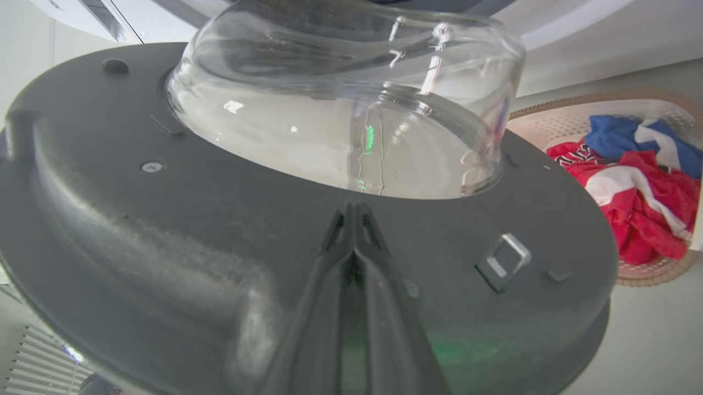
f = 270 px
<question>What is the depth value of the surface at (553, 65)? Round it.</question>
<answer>Somewhere near 37 centimeters.</answer>
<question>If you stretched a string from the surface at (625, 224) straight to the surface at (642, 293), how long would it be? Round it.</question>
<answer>Straight line: 17 centimeters.</answer>
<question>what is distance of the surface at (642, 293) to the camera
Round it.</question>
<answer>40 centimeters.</answer>
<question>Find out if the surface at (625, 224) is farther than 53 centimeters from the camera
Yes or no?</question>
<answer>no</answer>
